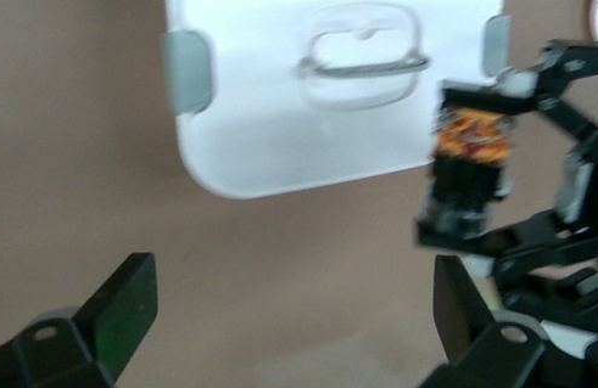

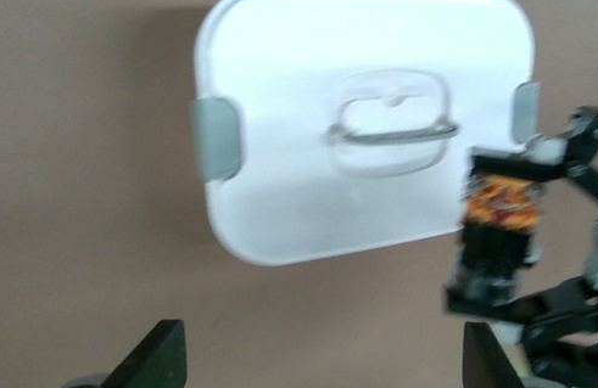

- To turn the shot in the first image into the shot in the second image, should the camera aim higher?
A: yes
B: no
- A
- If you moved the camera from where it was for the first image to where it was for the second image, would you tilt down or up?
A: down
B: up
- B
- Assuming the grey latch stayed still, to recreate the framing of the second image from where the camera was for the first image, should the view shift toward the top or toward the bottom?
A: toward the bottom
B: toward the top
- B
